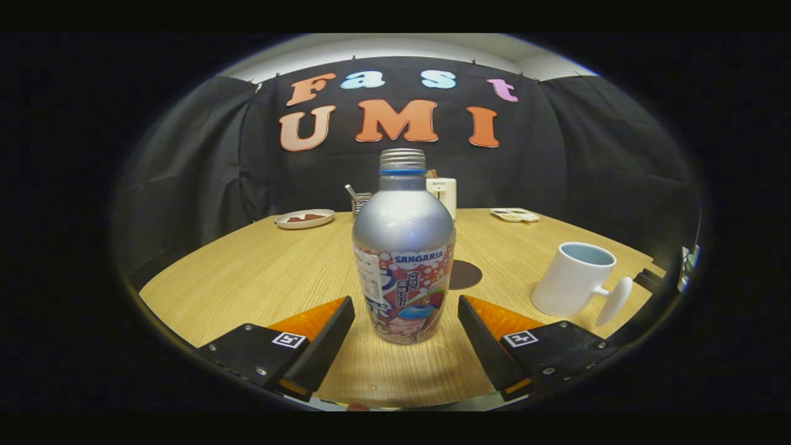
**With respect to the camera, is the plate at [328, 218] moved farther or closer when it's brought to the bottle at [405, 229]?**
closer

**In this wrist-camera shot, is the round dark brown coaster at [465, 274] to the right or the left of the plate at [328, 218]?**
right

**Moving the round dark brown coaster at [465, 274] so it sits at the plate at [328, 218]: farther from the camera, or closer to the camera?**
farther

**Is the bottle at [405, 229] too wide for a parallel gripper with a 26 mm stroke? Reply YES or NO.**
YES.

